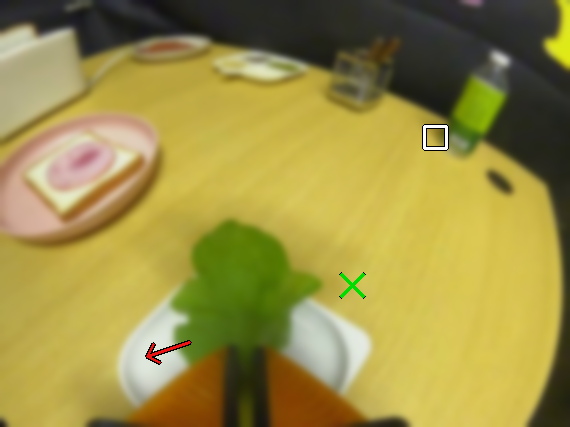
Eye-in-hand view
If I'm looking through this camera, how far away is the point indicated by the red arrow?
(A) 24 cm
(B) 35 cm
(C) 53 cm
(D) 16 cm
(D)
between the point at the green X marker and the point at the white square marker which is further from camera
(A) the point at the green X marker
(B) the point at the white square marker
(B)
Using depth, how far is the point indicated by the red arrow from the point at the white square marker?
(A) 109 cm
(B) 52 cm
(B)
